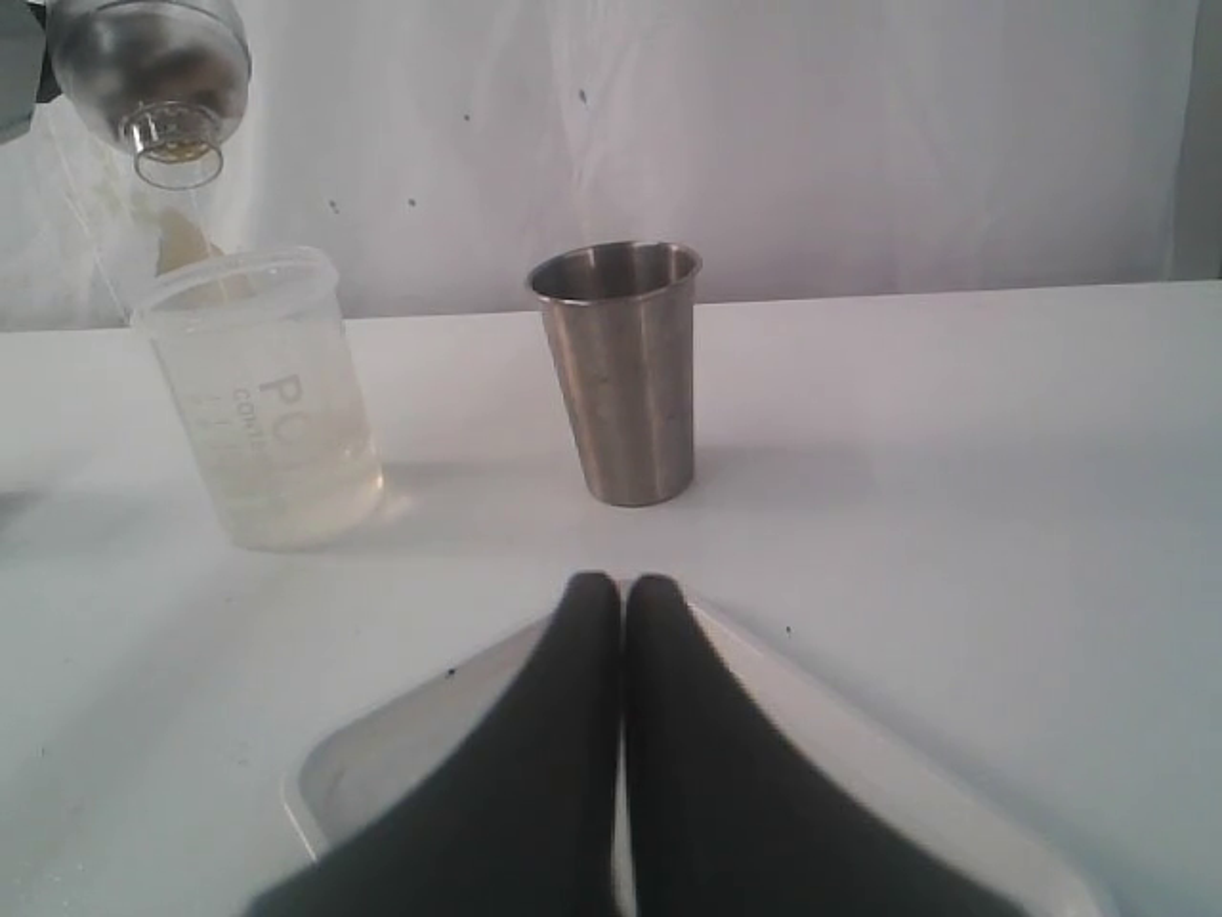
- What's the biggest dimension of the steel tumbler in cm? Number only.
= 13.9
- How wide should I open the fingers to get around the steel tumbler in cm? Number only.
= 6.9
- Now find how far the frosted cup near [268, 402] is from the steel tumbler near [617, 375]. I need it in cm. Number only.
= 17.5
